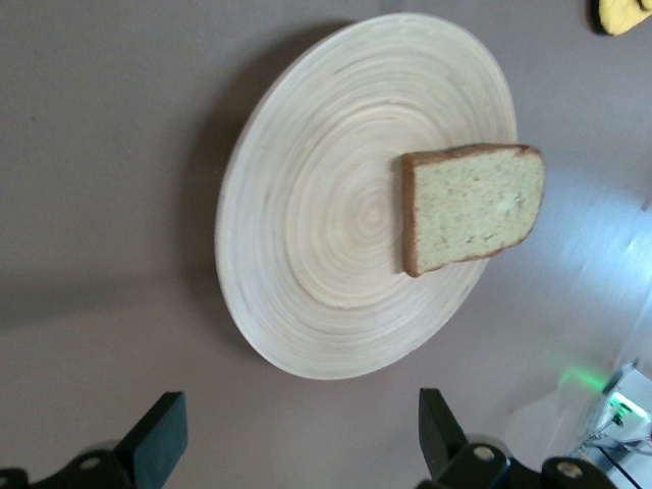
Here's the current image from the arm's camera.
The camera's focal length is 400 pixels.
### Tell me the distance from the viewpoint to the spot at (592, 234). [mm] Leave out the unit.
632

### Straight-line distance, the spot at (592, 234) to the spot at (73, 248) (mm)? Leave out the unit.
702

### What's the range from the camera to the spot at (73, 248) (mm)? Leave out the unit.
234

